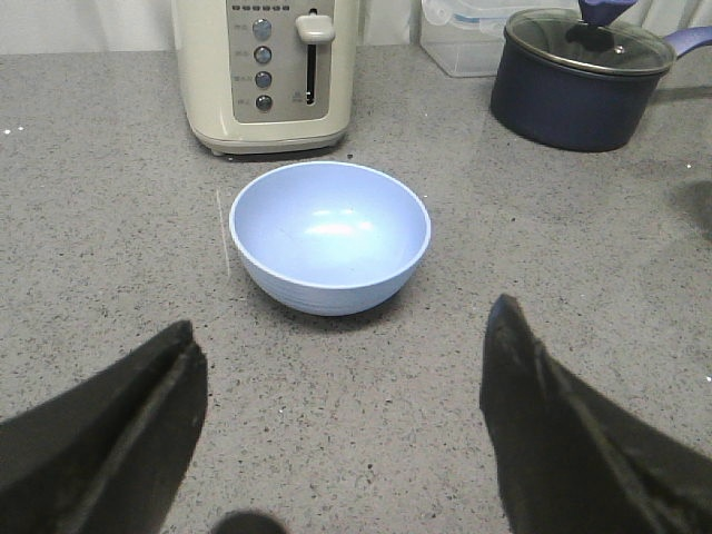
Operator: the depth at the blue bowl at [332, 234], in millimeters? Just the number.
Robot: 415
Operator: Wider than 80 mm? I mean the blue bowl at [332, 234]. Yes or no?
Robot: Yes.
